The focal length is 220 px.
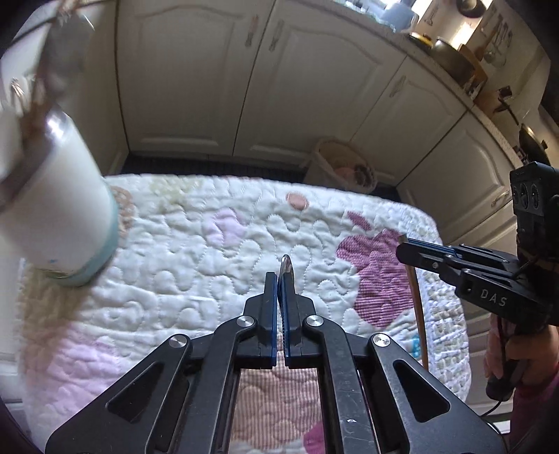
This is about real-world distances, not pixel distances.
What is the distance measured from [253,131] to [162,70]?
412 mm

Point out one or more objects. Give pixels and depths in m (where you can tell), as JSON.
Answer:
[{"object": "quilted cloth", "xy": [210, 245], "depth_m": 0.182}, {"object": "chopstick", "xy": [418, 307]}, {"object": "counter", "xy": [424, 55]}, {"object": "metal spoon", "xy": [285, 266], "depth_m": 0.124}]

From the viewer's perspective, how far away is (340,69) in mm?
529

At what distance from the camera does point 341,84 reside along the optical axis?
0.584 metres

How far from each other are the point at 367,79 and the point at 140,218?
763mm

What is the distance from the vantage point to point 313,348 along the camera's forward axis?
0.069m

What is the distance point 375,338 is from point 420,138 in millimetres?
1069

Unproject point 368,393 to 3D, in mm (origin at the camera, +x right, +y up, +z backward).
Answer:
(32, -58, -54)

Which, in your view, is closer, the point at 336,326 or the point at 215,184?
the point at 336,326

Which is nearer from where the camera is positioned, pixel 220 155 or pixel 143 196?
pixel 143 196

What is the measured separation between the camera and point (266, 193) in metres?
0.222

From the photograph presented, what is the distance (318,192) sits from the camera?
0.251 meters

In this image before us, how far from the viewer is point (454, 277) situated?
0.338 feet

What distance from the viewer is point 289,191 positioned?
236 millimetres

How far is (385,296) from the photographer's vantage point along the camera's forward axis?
0.209 meters

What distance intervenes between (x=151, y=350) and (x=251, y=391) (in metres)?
0.084

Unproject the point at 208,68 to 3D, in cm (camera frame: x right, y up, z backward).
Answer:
(-20.6, 48.6, -49.9)

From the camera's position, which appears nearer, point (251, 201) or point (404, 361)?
point (404, 361)
